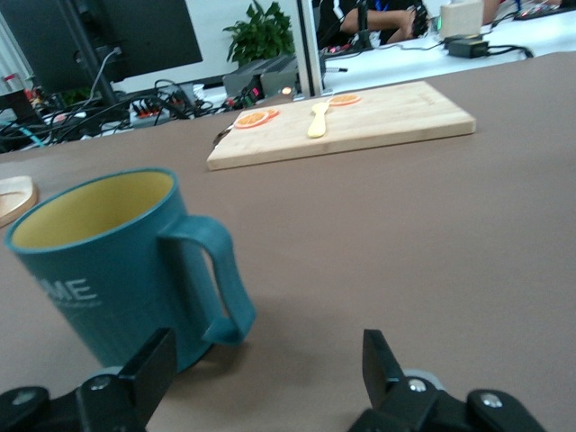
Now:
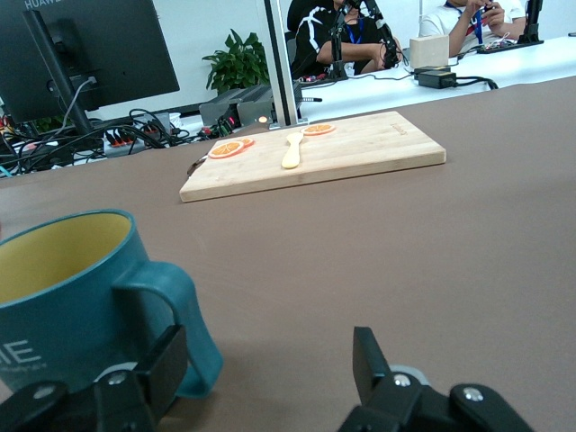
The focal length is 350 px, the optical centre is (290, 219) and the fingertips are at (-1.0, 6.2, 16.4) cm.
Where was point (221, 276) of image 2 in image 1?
[250, 240]
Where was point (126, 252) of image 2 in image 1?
[169, 206]
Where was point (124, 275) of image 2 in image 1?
[168, 226]
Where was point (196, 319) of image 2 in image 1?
[233, 270]
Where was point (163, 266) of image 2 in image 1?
[204, 220]
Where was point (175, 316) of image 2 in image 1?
[214, 267]
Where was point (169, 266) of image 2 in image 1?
[210, 220]
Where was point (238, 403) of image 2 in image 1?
[268, 353]
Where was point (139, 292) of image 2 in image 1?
[182, 242]
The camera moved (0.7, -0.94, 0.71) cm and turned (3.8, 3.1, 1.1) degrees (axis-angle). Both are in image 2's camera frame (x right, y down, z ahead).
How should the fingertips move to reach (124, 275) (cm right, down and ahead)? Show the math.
Same point in image 1: (168, 226)
Lens distortion: small
Without the rotation = (168, 226) rotated by (-3.8, -3.1, -1.1) degrees = (146, 252)
Parallax in y = 252 − 275 = -23 px
Pixels from centre = 252 − 219 = 33 px
Depth = (focal length × move down − pixels from centre × move ahead) ÷ parallax = (350 × (-0.94) − 33 × 0.71) ÷ (-23) = (-329 − 23.43) ÷ (-23) = -352.43 ÷ (-23) = 15.3 cm
Right of the camera = (x − centre x) × depth ÷ focal length = (124 − 290) × 15.3 ÷ 350 = -7.3 cm
Down from the camera = (y − centre y) × depth ÷ focal length = (275 − 219) × 15.3 ÷ 350 = 2.4 cm
From the fingertips = (right, down, depth) − fingertips = (-7.3, 2.4, 15.3) − (-1.0, 6.2, 16.4) = (-6.3, -3.8, -1.1) cm
Would the fingertips close on that exact spot? no
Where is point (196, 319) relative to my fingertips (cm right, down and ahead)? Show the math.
Same point in image 1: (233, 270)
Lens distortion: small
Without the rotation = (233, 270) rotated by (-3.8, -3.1, -1.1) degrees = (214, 296)
Parallax in y = 296 − 319 = -23 px
Pixels from centre = 296 − 219 = 77 px
Depth = (focal length × move down − pixels from centre × move ahead) ÷ parallax = (350 × (-0.94) − 77 × 0.71) ÷ (-23) = (-329 − 54.67) ÷ (-23) = -383.67 ÷ (-23) = 16.7 cm
Right of the camera = (x − centre x) × depth ÷ focal length = (196 − 290) × 16.7 ÷ 350 = -4.5 cm
Down from the camera = (y − centre y) × depth ÷ focal length = (319 − 219) × 16.7 ÷ 350 = 4.8 cm
From the fingertips = (right, down, depth) − fingertips = (-4.5, 4.8, 16.7) − (-1.0, 6.2, 16.4) = (-3.5, -1.4, 0.3) cm
Would the fingertips close on that exact spot? maybe
